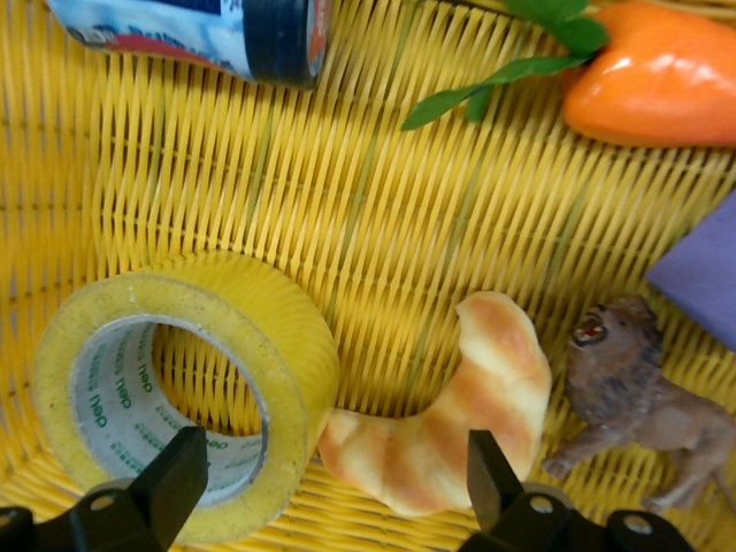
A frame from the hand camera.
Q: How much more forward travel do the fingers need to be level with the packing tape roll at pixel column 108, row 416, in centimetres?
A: Something like 2.3 centimetres.
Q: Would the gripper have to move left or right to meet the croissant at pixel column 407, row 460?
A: I'd say right.
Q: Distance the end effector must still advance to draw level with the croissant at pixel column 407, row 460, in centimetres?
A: It's 2.6 centimetres.
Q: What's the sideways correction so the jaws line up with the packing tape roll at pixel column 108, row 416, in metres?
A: Should be 0.099 metres left.
